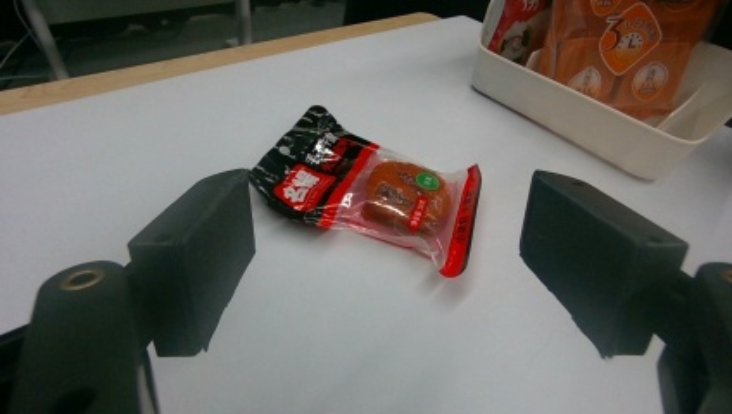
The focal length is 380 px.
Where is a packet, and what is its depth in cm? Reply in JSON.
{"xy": [337, 183], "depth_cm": 25.9}
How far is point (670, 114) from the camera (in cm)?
38.1
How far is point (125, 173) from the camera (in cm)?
25.3
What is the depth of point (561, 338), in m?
0.213
